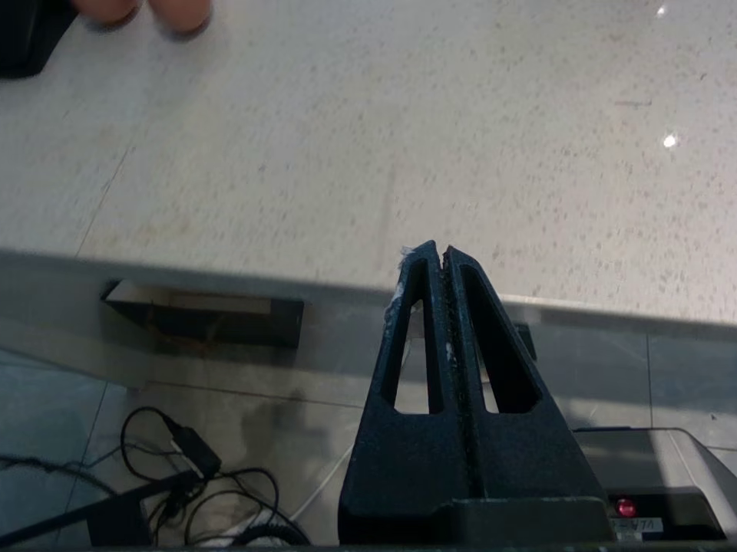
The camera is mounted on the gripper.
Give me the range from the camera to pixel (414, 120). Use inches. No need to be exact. 13 in
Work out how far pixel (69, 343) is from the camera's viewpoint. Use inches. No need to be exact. 36 in
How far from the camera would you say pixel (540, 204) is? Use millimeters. 310 mm
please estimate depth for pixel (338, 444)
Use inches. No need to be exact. 42 in
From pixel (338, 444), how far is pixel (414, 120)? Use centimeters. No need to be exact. 87 cm
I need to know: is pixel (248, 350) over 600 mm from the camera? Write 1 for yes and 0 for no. 1
